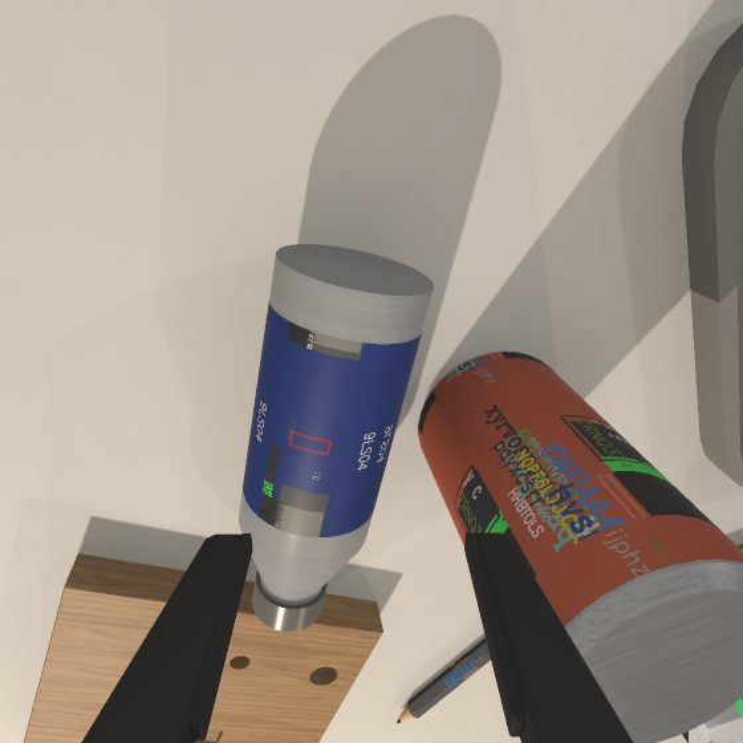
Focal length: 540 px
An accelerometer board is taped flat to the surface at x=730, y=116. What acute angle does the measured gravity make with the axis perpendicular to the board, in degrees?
0
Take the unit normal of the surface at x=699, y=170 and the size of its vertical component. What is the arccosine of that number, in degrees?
90
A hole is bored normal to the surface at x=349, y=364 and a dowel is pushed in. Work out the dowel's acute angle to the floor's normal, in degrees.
3
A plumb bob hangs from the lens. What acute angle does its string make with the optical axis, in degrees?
28
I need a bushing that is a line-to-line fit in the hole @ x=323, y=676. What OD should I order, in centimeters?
1.4
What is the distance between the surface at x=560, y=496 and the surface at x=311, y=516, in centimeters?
8.1
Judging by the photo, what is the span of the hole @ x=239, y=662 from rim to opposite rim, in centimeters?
0.9
